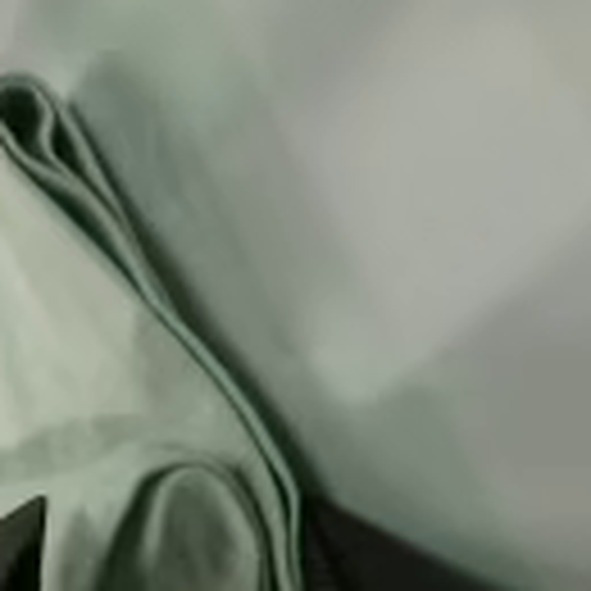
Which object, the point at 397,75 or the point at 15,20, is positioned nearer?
the point at 397,75

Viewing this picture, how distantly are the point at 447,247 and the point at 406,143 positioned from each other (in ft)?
0.052

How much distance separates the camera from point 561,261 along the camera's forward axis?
0.451ft

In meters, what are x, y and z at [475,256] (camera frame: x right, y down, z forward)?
(0.024, -0.005, 0.147)

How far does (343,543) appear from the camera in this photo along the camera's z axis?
0.561ft

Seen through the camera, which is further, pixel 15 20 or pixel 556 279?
pixel 15 20

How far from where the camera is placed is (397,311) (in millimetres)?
161

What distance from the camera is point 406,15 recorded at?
0.454ft

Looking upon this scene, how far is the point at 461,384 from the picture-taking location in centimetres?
15.8

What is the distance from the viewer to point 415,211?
151 millimetres

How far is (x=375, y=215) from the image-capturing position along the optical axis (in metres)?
0.157

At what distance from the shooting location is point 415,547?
0.181 metres

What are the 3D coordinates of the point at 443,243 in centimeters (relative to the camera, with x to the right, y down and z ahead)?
(2.0, -0.7, 15.0)

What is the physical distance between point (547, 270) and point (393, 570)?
52 millimetres

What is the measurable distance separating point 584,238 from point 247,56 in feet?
0.193

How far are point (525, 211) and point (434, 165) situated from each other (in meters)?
0.014

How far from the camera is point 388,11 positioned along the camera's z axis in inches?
5.52

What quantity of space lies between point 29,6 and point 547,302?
0.378 feet

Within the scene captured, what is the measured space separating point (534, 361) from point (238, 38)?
65 millimetres

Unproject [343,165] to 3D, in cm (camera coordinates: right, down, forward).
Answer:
(0.7, -1.9, 15.7)
